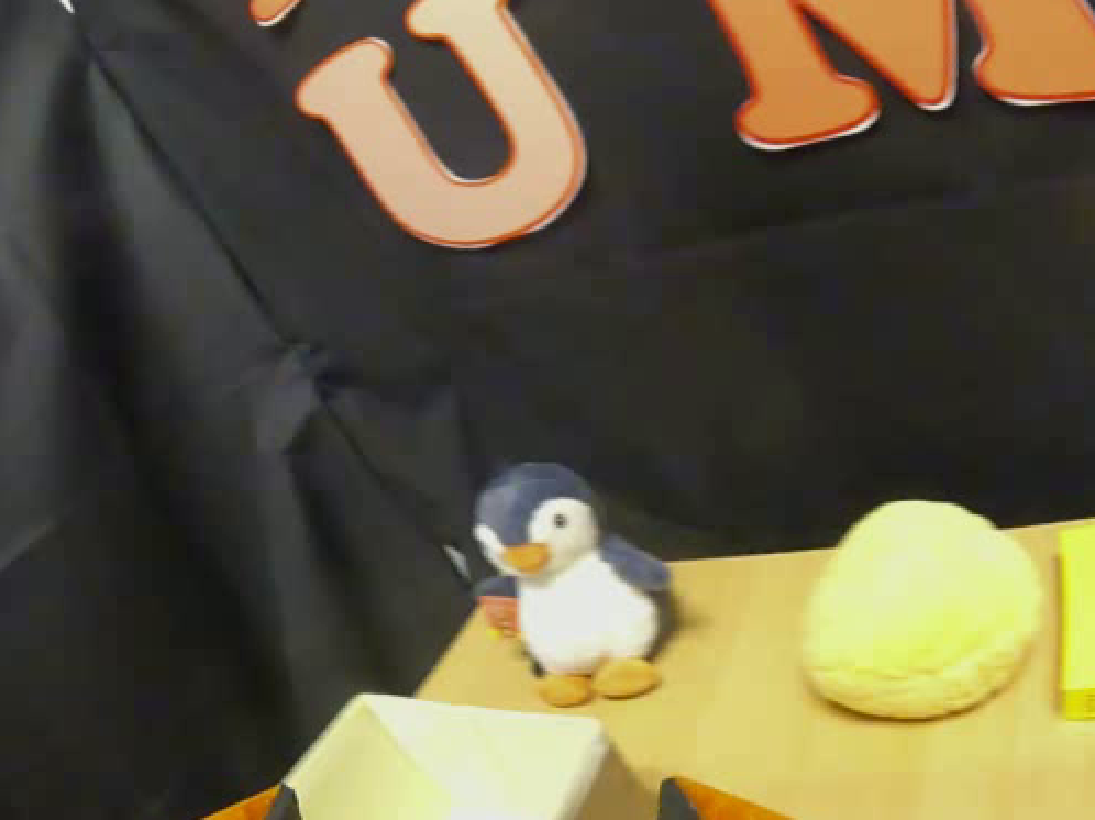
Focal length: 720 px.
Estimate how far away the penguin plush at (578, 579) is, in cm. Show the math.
Real span ≈ 11.7 cm
Edges: (517, 605), (643, 552)
Span in pixels = √((643 − 517)² + (605 − 552)²) = 137 px
Distance from the camera = focal length × real span ÷ span in pixels = 720 × 11.7 ÷ 137 = 61.5 cm
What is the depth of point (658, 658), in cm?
62.2
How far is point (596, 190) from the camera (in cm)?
60.2
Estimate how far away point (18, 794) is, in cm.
66.3
